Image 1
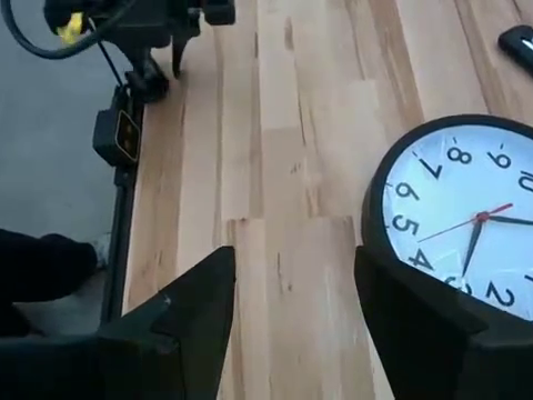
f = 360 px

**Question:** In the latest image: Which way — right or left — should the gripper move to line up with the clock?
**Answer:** Right

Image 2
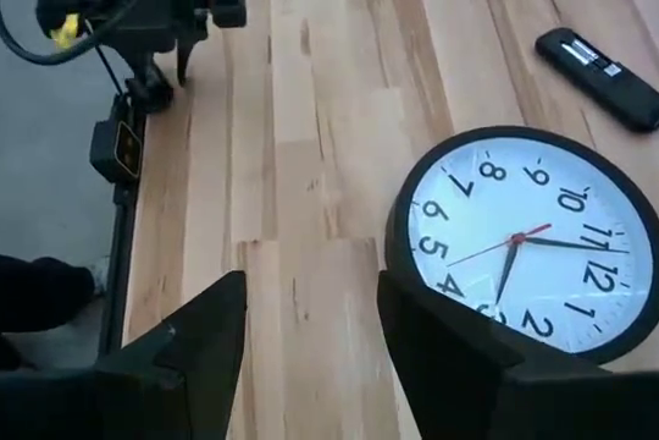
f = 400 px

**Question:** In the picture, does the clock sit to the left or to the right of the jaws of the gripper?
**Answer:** Right

